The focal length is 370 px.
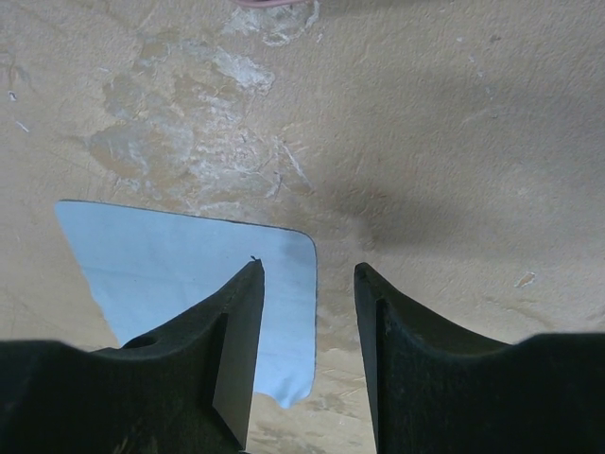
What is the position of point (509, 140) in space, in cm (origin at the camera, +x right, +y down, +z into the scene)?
(6.6, -3.0, 12.0)

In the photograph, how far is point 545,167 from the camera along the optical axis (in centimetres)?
12.3

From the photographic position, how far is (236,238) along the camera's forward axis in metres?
0.172

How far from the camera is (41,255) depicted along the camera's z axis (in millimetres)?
213

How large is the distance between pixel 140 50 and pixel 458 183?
12.2 centimetres

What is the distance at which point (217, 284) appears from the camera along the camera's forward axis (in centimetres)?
19.3

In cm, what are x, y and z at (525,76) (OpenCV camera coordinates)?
(6.4, -4.6, 10.8)

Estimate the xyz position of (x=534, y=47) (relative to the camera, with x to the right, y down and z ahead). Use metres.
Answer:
(0.064, -0.052, 0.104)

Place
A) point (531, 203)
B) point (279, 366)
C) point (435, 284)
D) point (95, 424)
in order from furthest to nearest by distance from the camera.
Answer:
1. point (279, 366)
2. point (435, 284)
3. point (531, 203)
4. point (95, 424)

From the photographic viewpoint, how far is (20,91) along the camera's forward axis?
150mm

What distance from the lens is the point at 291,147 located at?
0.139 metres

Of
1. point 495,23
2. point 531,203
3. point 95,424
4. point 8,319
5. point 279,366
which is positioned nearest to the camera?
point 95,424

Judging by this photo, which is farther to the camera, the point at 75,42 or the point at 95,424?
the point at 75,42

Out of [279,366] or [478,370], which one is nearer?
[478,370]

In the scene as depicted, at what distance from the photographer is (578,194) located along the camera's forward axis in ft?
0.411

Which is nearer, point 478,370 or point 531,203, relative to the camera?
point 478,370

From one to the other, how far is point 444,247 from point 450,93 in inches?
2.41

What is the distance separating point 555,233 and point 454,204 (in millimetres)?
38

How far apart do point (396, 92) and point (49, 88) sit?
0.442 ft

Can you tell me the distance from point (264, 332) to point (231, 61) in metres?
0.141

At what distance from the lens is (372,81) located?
0.119 meters

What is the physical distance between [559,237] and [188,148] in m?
0.146

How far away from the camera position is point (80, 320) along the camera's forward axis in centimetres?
24.6
